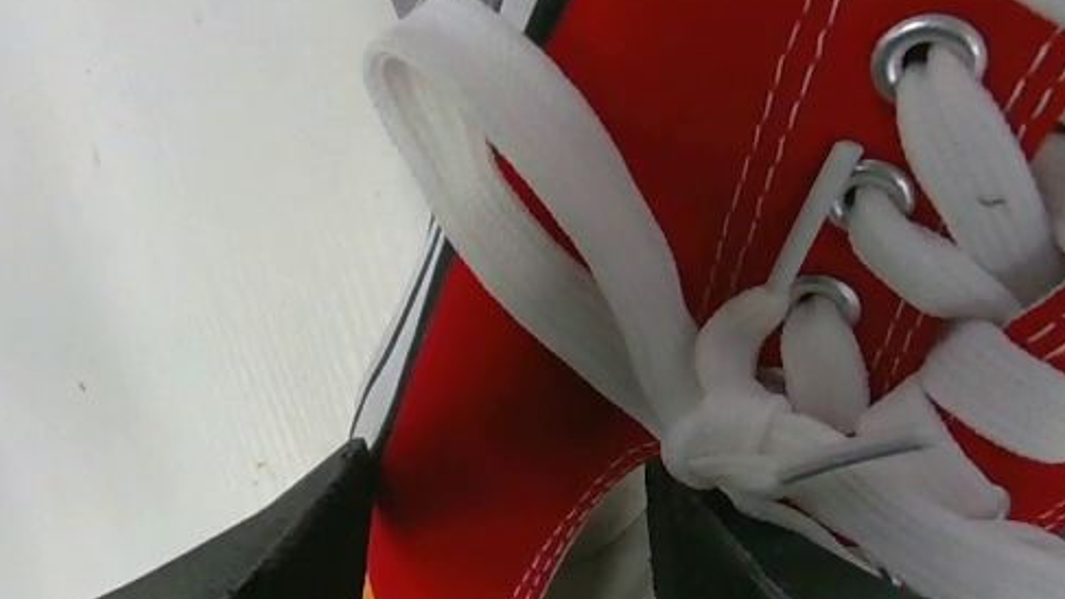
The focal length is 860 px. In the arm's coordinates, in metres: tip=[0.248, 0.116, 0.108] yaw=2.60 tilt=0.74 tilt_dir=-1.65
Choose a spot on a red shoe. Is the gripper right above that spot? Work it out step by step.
Red shoe: pixel (696, 95)
Going straight down, the gripper lands at: (505, 456)
Offset right in the image ≈ 0.036 m
Offset up in the image ≈ 0.058 m
Image right, in the arm's axes = (cos(yaw), sin(yaw)) = (cos(2.60), sin(2.60)) = (-0.857, 0.516)
Image up, in the arm's axes = (-sin(yaw), cos(yaw)) = (-0.516, -0.857)
Move = offset right · image right + offset up · image up = 0.036 · (-0.857, 0.516) + 0.058 · (-0.516, -0.857) = (-0.061, -0.031) m
New position = tip + move = (0.248, 0.116) + (-0.061, -0.031) = (0.187, 0.085) m
Length of the move = √((-0.061)² + (-0.031)²) = 0.068 m
Lined up (within 0.02 m)? 0.068 ≥ 0.02, so no
